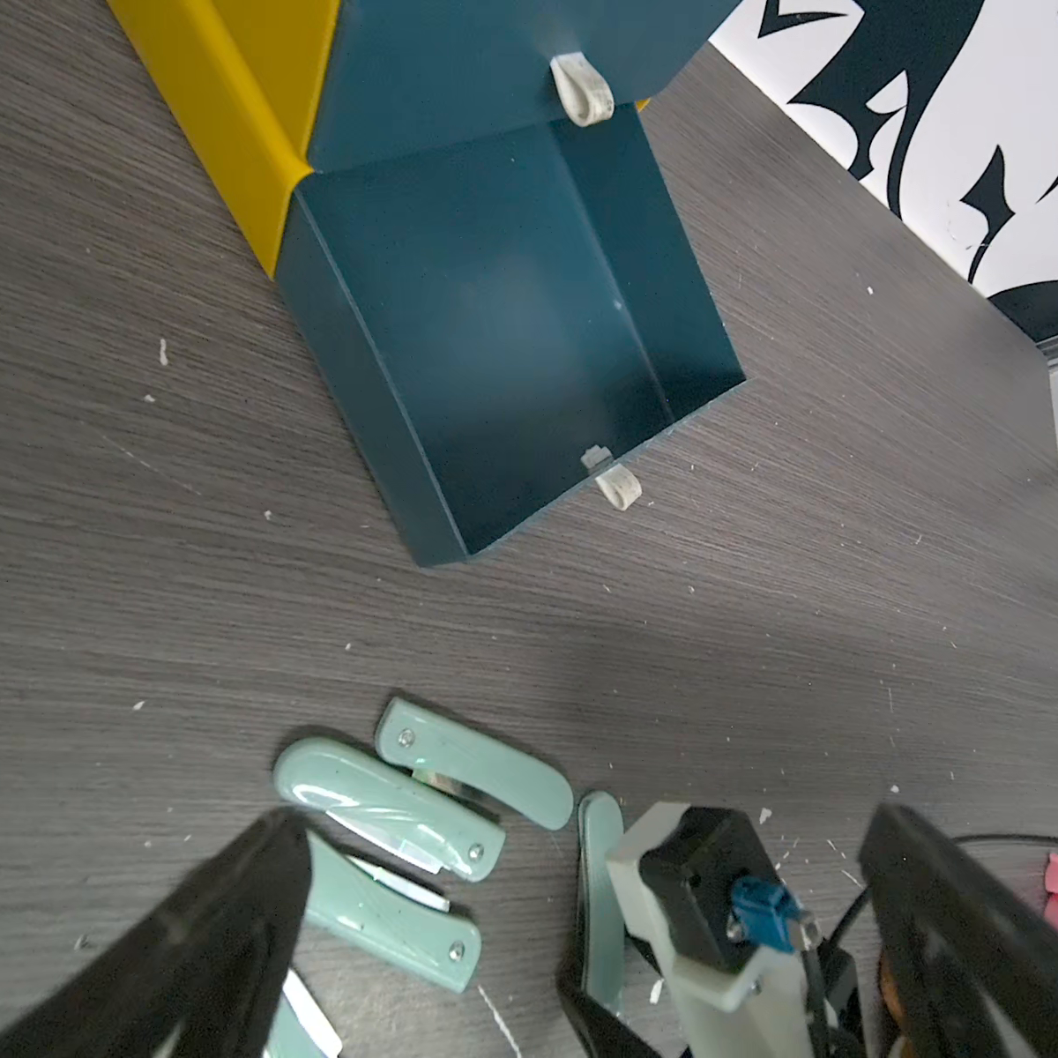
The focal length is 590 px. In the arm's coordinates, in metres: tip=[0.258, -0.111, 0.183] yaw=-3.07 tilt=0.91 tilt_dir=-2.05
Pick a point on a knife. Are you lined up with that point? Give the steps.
Knife: pixel (329, 777)
Spot straight below the gripper: (339, 753)
Offset right in the picture: about -0.004 m
Offset up in the picture: about -0.008 m
Picture right, in the arm's axes = (cos(yaw), sin(yaw)) = (cos(-3.07), sin(-3.07)) = (-0.997, -0.072)
Picture up, in the arm's axes = (-sin(yaw), cos(yaw)) = (0.072, -0.997)
Move = offset right * picture right + offset up * picture up = -0.004 * (-0.997, -0.072) + (-0.008) * (0.072, -0.997) = (0.003, 0.008) m
Goal = tip + move = (0.258, -0.111) + (0.003, 0.008) = (0.261, -0.103) m
Distance to move = sqrt(0.003^2 + 0.008^2) = 0.009 m
Lined up (within 0.02 m)? 0.009 < 0.02, so yes
